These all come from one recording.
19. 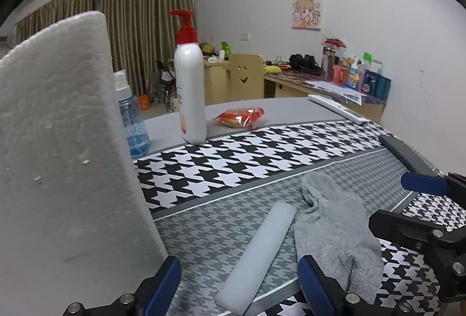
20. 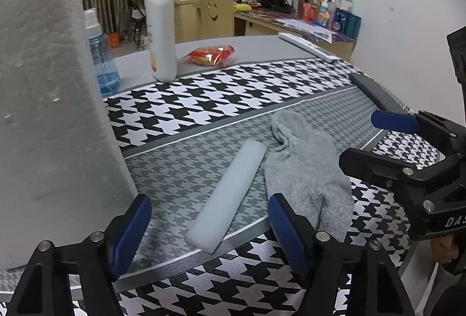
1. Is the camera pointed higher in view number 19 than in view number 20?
Yes.
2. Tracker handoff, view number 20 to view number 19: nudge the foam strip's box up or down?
Down.
